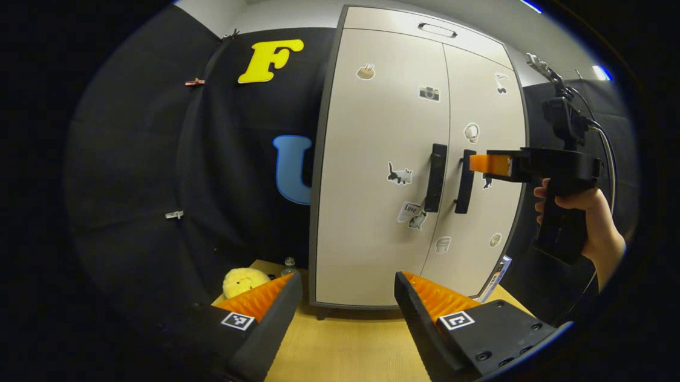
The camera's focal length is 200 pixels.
### Could you figure out which of point column 272, row 262 and the yellow plush toy at column 244, row 280 is farther away?
A: the yellow plush toy at column 244, row 280
B: point column 272, row 262
B

### Is the beige double-door shoe cabinet at column 383, row 164 more in the foreground than the small bottle at column 288, row 263?
A: Yes
B: No
A

### Depth estimate for point column 464, row 127, please.
A: 12.2 cm
B: 33.1 cm
C: 20.1 cm
D: 7.4 cm
B

### Can you tell how far point column 365, row 63 is from the camera?
A: 61.1 cm
B: 32.6 cm
B

### Find the depth of point column 443, row 53.
A: 16.1 cm
B: 30.3 cm
C: 57.2 cm
D: 107.9 cm
B

### Roughly how far is point column 365, row 63 from point column 393, row 193 in the actual scene?
A: 32.2 cm
B: 315.0 cm
C: 147.3 cm
D: 68.9 cm
A

### So how far is the beige double-door shoe cabinet at column 383, row 164 from point column 443, row 53?
A: 164.1 cm
B: 36.6 cm
C: 60.4 cm
D: 99.5 cm
B

